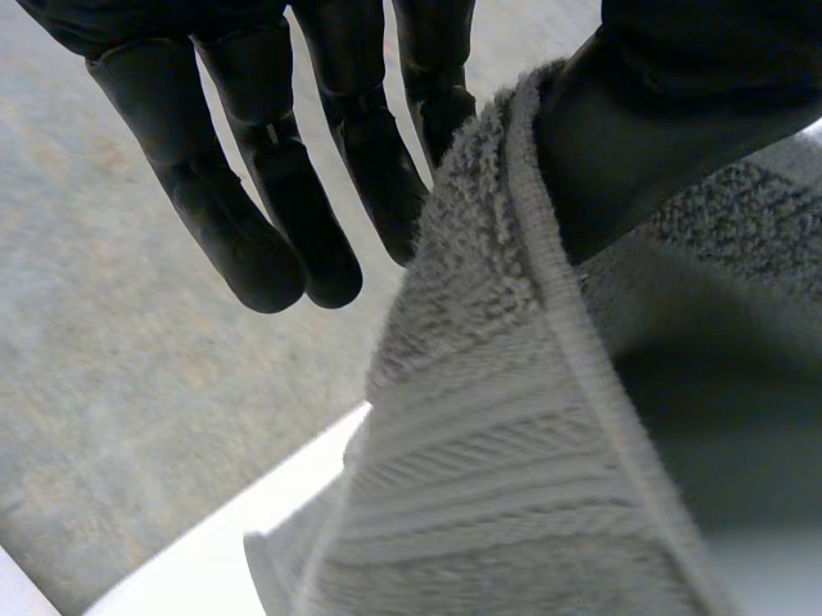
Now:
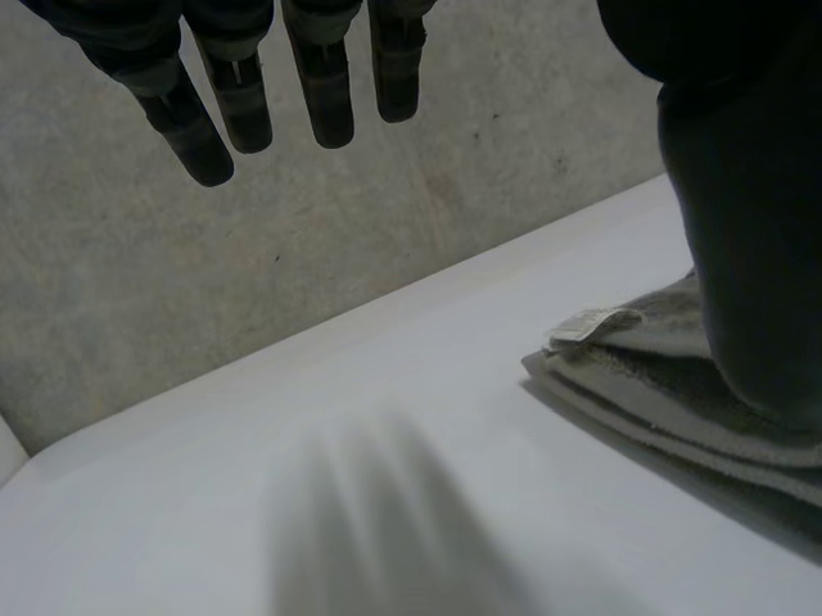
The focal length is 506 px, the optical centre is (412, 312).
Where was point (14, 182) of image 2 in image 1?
[23, 338]
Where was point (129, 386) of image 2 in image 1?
[164, 523]
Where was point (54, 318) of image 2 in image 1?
[78, 467]
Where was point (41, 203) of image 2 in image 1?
[51, 352]
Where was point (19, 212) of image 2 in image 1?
[31, 366]
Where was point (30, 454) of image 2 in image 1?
out of view
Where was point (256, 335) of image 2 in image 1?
[285, 440]
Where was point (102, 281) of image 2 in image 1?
[121, 418]
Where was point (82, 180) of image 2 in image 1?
[88, 321]
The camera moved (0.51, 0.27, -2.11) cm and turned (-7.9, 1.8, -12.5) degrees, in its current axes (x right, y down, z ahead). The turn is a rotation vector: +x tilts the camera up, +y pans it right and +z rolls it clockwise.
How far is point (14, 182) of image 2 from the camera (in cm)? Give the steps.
Same point in image 1: (23, 338)
Lens distortion: small
With the camera's turn undone = (23, 338) rotated by (7.9, -1.8, 12.5) degrees = (3, 178)
Disparity in x = 3 - 14 = -11 px
Pixels from centre = 3 - 412 = -409 px
Depth = (focal length * move right - pixels from centre * move ahead) / disparity = (506 * 0.51 - (-409) * (-2.11)) / (-11) = (258.06 - 862.99) / (-11) = -604.93 / (-11) = 55.0 cm
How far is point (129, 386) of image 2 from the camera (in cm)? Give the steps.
Same point in image 1: (164, 523)
Lens distortion: small
With the camera's turn undone = (164, 523) rotated by (7.9, -1.8, 12.5) degrees = (123, 391)
Disparity in x = 123 - 129 = -6 px, too small to triangulate
Depth ~ 60.9 cm
